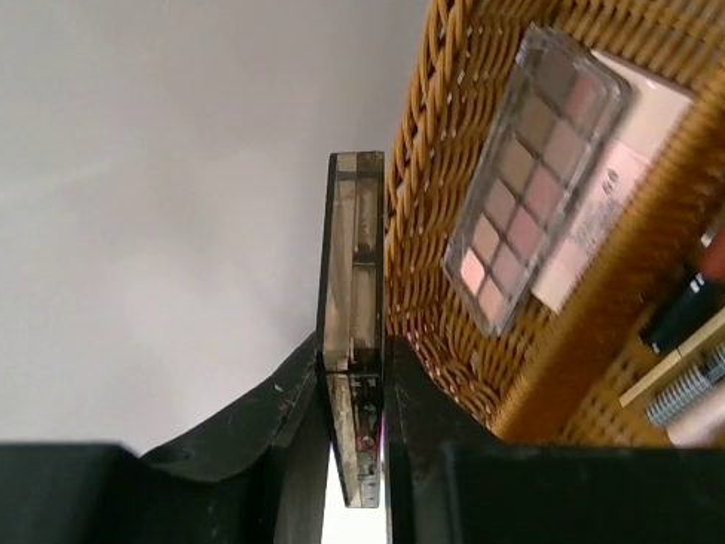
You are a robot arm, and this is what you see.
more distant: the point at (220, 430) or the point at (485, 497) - The point at (220, 430).
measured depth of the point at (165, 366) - 41 cm.
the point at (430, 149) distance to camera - 25 cm.
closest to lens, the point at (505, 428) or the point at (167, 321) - The point at (505, 428).
